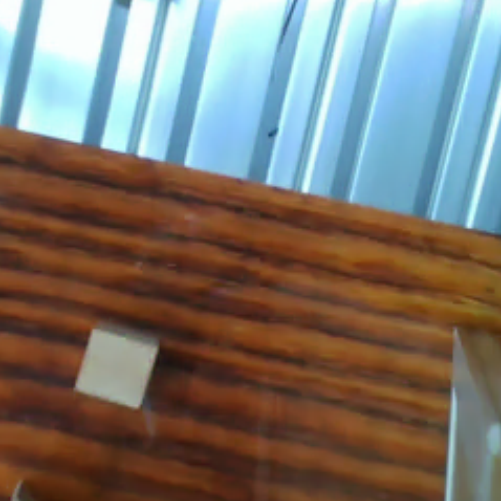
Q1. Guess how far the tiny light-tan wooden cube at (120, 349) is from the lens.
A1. ~41.8 centimetres.

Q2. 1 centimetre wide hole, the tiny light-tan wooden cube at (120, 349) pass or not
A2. No.

